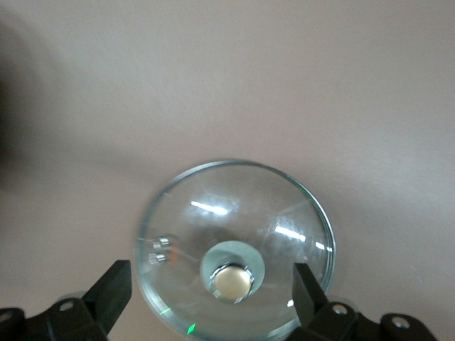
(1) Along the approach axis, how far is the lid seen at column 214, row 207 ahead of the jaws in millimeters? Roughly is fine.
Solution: 168
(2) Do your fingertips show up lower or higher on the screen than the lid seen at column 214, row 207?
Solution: lower
